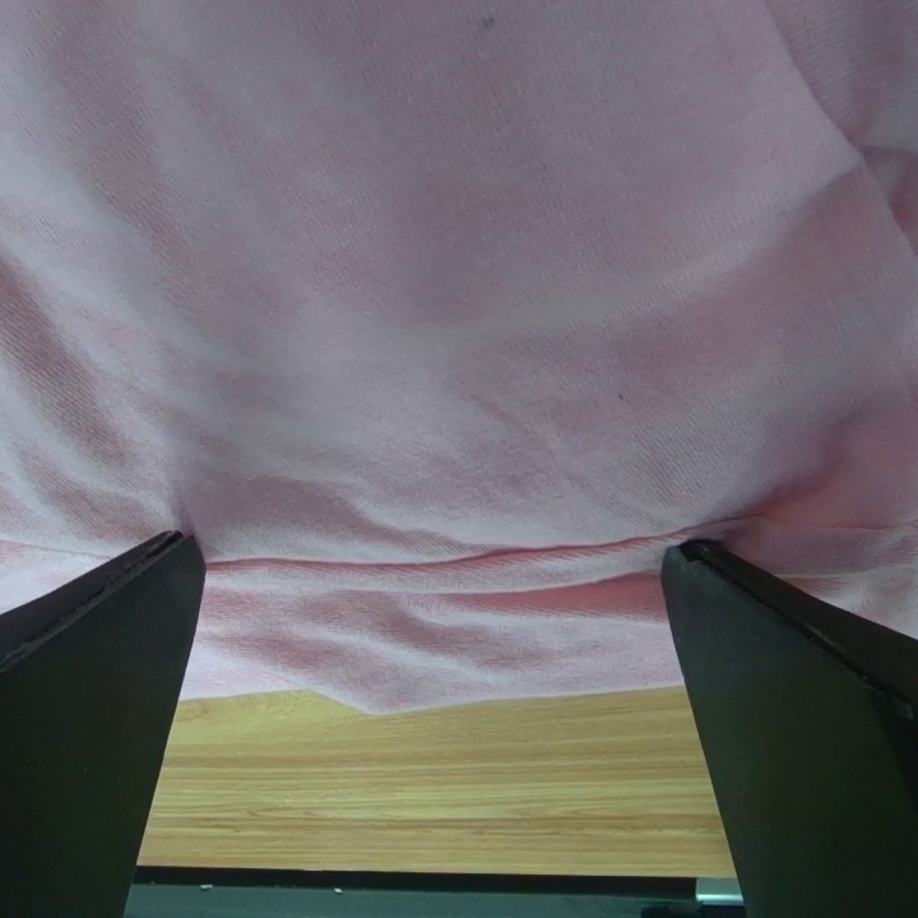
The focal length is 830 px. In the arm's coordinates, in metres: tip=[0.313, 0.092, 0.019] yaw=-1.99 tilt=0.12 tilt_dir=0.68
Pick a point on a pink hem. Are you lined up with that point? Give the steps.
Pink hem: pixel (431, 650)
Where the gripper would land: (428, 550)
Gap right in the picture ≈ 0.001 m
Gap up in the picture ≈ -0.034 m
Picture right, in the arm's axes = (cos(yaw), sin(yaw)) = (cos(-1.99), sin(-1.99)) = (-0.407, -0.913)
Picture up, in the arm's axes = (-sin(yaw), cos(yaw)) = (0.913, -0.407)
Move = gap right * picture right + gap up * picture up = 0.001 * (-0.407, -0.913) + (-0.034) * (0.913, -0.407) = (-0.031, 0.013) m
Target = tip + move = (0.313, 0.092) + (-0.031, 0.013) = (0.282, 0.105) m
Length of the move = sqrt((-0.031)^2 + 0.013^2) = 0.034 m
Lined up (within 0.02 m)? 0.034 >= 0.02, so no
